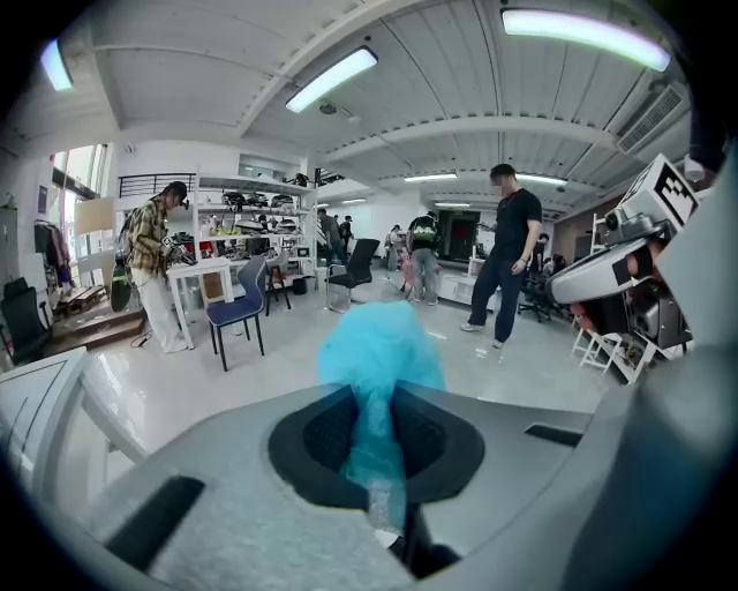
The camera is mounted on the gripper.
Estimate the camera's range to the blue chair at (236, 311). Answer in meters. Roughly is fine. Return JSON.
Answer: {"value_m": 1.18}
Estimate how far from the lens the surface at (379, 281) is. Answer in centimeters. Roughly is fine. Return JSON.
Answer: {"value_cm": 433}
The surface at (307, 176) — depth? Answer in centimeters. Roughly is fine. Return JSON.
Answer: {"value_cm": 310}
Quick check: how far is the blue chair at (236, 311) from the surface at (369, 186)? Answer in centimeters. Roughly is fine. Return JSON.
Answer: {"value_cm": 506}
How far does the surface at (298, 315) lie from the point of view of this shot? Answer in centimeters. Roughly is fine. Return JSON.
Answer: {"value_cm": 218}
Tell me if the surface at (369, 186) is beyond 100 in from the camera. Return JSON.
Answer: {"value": true}
